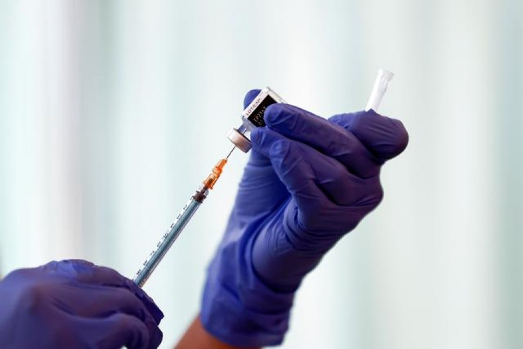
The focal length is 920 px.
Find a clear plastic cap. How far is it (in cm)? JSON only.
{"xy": [379, 89], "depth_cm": 44.6}
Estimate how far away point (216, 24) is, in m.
0.612
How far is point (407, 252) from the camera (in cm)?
55.1
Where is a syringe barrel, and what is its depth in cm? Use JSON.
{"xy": [167, 241], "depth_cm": 47.5}
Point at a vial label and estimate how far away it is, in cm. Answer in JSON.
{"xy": [258, 110], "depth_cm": 44.8}
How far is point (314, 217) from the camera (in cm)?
44.3
